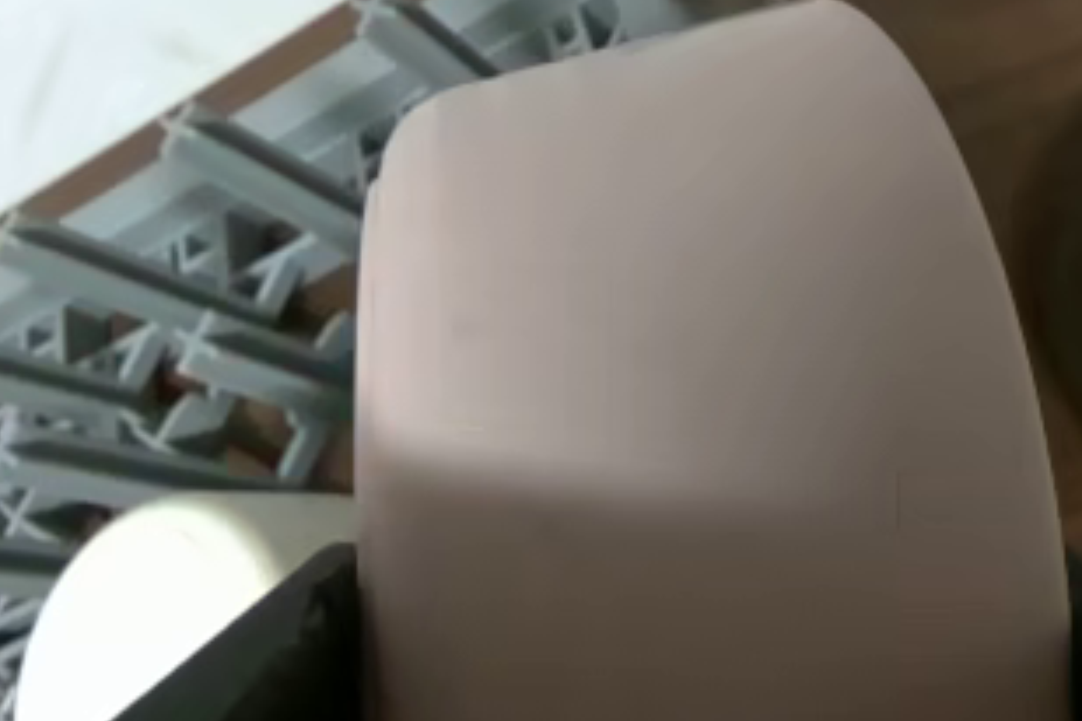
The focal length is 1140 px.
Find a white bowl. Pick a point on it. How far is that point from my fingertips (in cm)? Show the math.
Where the fingertips would meet: pixel (673, 613), depth ≈ 9.5 cm
White bowl: pixel (677, 386), depth ≈ 8.2 cm
Forward = object depth - fingertip depth = 8.2 - 9.5 = -1.3 cm
Right of the fingertips ≈ 0.0 cm
Down from the fingertips ≈ -2.1 cm
Distance = √(forward² + right² + down²) = √((-1.3)² + 0.0² + (-2.1)²) = 2.5 cm
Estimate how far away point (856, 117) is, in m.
0.09
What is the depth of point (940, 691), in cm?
7.7
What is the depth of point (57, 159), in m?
0.40
